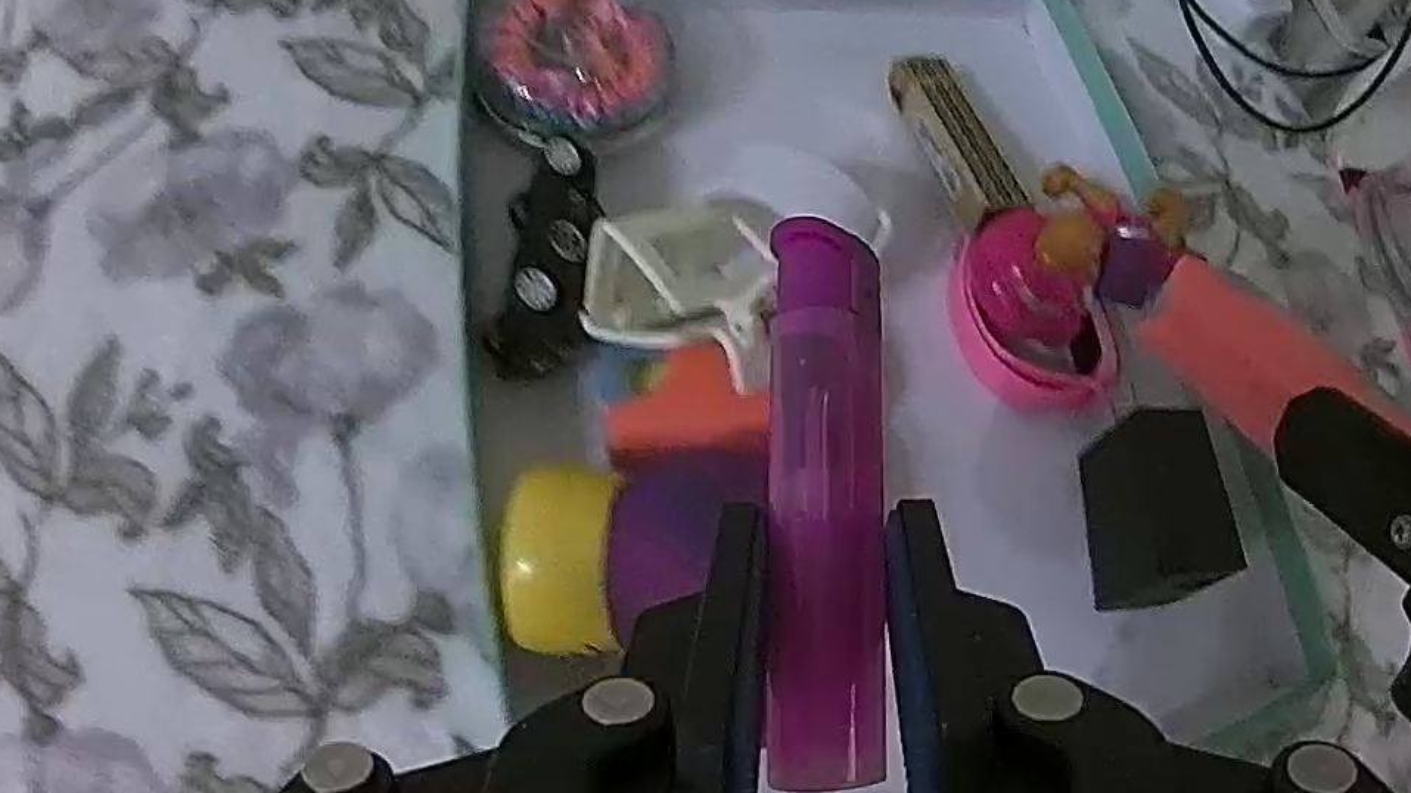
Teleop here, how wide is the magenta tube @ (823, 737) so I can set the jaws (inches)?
0.6in
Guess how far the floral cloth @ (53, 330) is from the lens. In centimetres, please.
21.5cm
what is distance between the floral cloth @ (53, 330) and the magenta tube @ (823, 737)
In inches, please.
10.7in
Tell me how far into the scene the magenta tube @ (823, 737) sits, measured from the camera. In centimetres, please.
11.3cm
